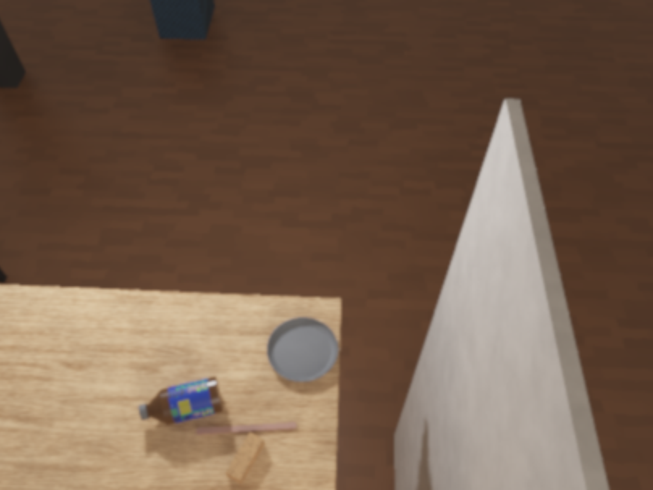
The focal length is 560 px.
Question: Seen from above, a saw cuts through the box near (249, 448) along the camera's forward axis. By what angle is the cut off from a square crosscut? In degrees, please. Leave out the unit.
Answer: 63

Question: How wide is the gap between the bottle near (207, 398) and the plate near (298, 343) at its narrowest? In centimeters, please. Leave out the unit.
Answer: 11

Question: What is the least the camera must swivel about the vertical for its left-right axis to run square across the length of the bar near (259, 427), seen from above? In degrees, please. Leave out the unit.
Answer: 85

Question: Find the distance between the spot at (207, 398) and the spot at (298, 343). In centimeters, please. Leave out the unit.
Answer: 22

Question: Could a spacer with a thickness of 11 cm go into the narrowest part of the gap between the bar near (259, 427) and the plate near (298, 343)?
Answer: nope

